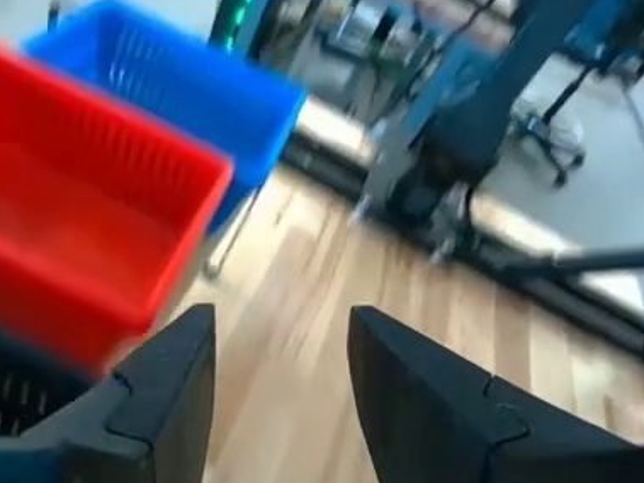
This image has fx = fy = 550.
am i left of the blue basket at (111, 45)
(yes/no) No
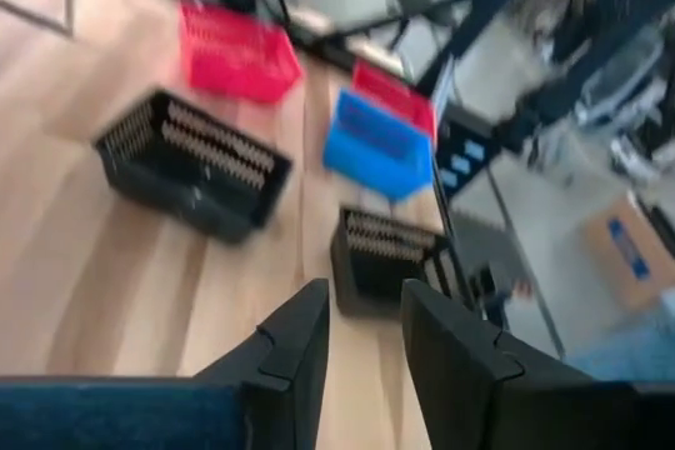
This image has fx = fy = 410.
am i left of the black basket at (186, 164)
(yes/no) No
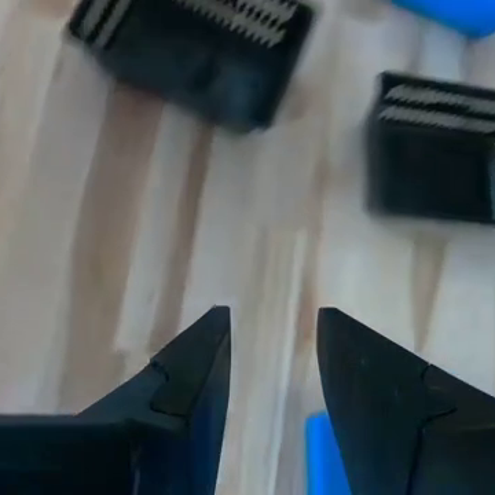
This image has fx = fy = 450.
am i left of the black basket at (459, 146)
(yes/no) Yes
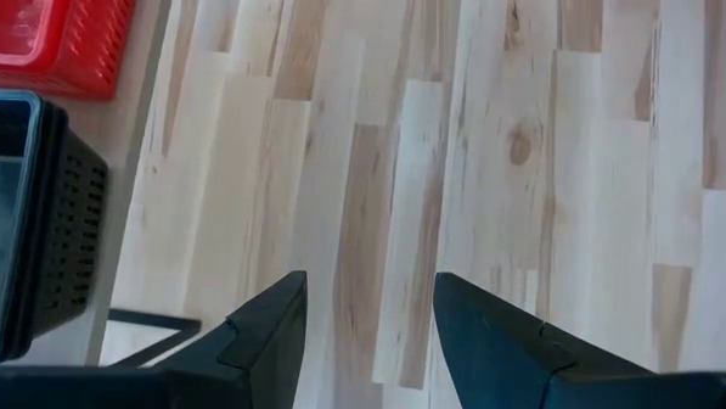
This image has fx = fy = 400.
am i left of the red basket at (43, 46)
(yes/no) No
